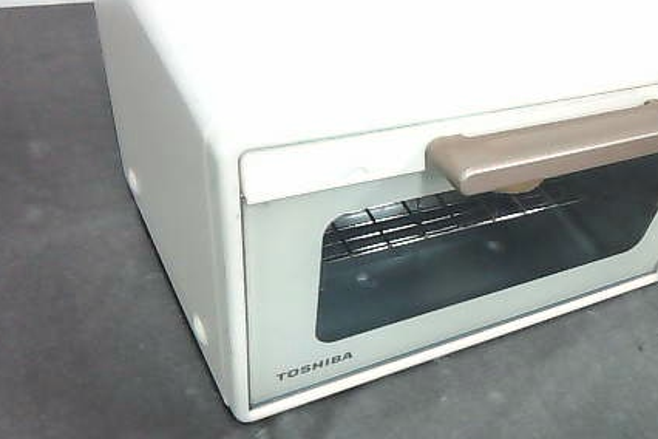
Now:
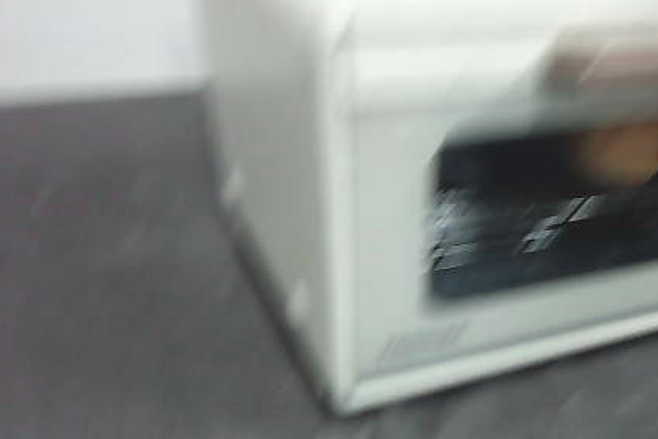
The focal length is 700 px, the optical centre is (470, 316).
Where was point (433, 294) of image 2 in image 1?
[327, 328]
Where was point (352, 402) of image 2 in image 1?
[256, 412]
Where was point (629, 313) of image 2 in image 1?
[504, 317]
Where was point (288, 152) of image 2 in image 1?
[190, 210]
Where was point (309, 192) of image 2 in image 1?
[212, 257]
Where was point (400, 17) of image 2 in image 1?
[293, 143]
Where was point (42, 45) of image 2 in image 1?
out of view
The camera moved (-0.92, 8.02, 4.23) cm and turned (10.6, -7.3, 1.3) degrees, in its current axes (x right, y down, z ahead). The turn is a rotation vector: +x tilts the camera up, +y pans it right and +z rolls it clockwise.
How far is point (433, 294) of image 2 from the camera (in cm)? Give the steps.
Same point in image 1: (327, 328)
Lens distortion: small
With the camera's turn undone = (327, 328) rotated by (-10.6, 7.3, -1.3) degrees = (418, 461)
Disparity in y = 461 − 294 = 167 px
Pixels from centre = 461 − 316 = 145 px
Depth = (focal length × move down − pixels from centre × move ahead) / disparity = (700 × 8.02 − 145 × 4.23) / 167 = (5614 − 613.35) / 167 = 5000.65 / 167 = 29.9 cm
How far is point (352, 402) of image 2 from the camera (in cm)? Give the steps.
Same point in image 1: (256, 412)
Lens distortion: small
With the camera's turn undone = (256, 412) rotated by (-10.6, 7.3, -1.3) degrees = (347, 548)
Disparity in y = 548 − 402 = 146 px
Pixels from centre = 548 − 316 = 232 px
Depth = (focal length × move down − pixels from centre × move ahead) / disparity = (700 × 8.02 − 232 × 4.23) / 146 = (5614 − 981.36) / 146 = 4632.64 / 146 = 31.7 cm
